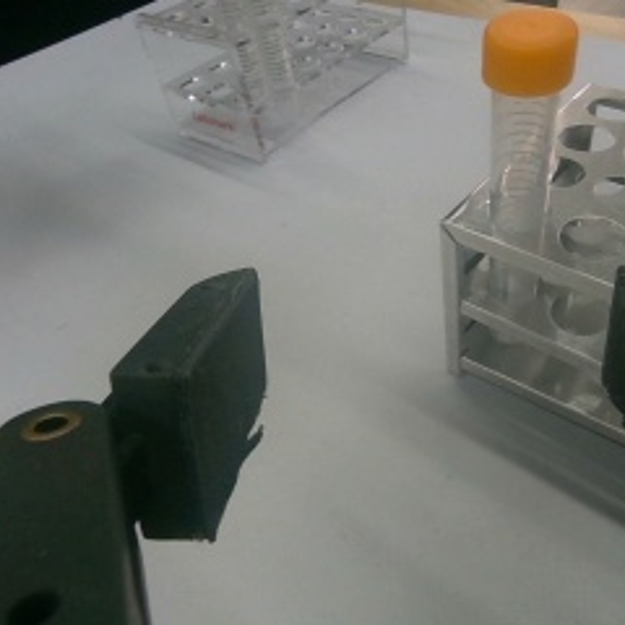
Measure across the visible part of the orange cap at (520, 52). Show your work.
Actual size: about 1.9 cm
Endpoints: (483, 52), (574, 52)
Apparent size = 574 - 483 = 91 px
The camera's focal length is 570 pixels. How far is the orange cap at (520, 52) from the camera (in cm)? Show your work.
Depth = focal length * actual size / apparent size = 570 * 1.9 / 91 = 11.9 cm
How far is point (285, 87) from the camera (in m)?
0.330
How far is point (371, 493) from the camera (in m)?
0.188
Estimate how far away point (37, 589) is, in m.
0.047
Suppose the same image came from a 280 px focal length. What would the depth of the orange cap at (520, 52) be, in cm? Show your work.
Depth = focal length * actual size / apparent size = 280 * 1.9 / 91 = 5.8 cm
